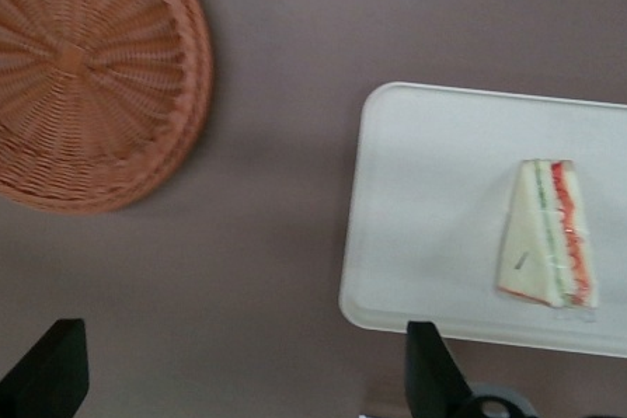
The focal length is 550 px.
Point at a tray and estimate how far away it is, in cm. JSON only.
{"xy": [442, 150], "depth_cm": 54.7}
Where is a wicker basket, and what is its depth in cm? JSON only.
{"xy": [61, 59], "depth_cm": 54.3}
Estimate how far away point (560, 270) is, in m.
0.467
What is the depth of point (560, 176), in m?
0.525
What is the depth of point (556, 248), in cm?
48.0
